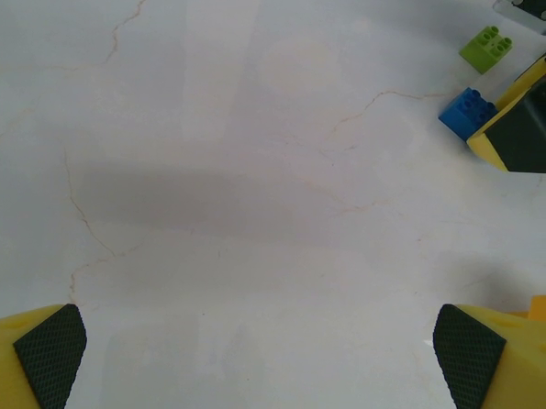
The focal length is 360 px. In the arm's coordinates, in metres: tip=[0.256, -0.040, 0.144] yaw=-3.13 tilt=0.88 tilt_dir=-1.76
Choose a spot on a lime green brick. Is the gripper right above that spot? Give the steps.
Lime green brick: pixel (486, 48)
Spot straight below the gripper: (208, 335)
Offset right in the image: about 0.245 m
Offset up in the image: about 0.243 m
Image right, in the arm's axes = (cos(yaw), sin(yaw)) = (cos(-3.13), sin(-3.13)) = (-1.000, -0.012)
Image up, in the arm's axes = (-sin(yaw), cos(yaw)) = (0.012, -1.000)
Move = offset right * image right + offset up * image up = 0.245 * (-1.000, -0.012) + 0.243 * (0.012, -1.000) = (-0.242, -0.246) m
New position = tip + move = (0.256, -0.040) + (-0.242, -0.246) = (0.014, -0.286) m
Length of the move = sqrt((-0.242)^2 + (-0.246)^2) = 0.345 m
Lined up (within 0.02 m)? 0.345 >= 0.02, so no
